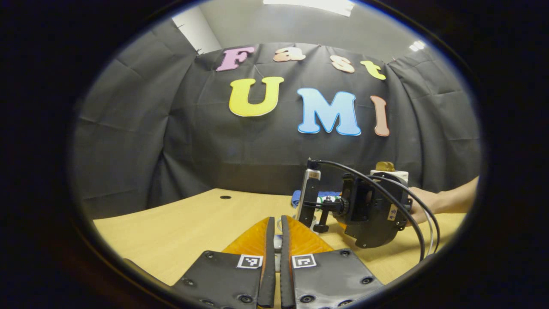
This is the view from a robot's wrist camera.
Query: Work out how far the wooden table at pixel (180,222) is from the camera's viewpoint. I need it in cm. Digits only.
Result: 31.0
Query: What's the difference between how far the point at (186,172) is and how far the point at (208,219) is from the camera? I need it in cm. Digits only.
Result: 37.1
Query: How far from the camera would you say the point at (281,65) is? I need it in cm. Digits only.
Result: 77.5
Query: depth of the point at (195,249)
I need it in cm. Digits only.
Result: 20.5
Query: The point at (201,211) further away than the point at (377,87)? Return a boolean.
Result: False
